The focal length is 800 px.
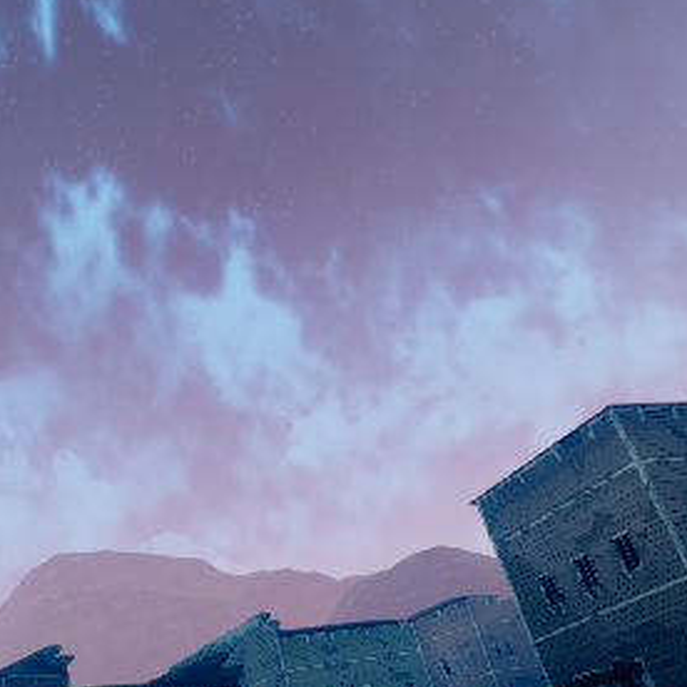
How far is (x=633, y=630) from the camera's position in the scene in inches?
1118

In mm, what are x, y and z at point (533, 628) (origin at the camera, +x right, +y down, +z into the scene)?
(7322, 11587, 32112)

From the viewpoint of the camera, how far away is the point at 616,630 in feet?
95.0

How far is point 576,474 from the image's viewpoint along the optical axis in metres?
30.7

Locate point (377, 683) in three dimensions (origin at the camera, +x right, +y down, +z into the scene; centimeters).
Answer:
(194, 2280, 5162)

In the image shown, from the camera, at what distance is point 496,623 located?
69423mm

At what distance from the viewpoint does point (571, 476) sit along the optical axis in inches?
1217

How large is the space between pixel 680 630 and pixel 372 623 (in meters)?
31.0

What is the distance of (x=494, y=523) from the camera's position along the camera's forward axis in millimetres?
34140

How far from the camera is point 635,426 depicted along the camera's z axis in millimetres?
29672

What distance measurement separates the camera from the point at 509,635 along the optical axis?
69.8 m

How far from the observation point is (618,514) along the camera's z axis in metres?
29.1

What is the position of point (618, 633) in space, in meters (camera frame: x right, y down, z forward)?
(9.45, 10.47, 28.88)
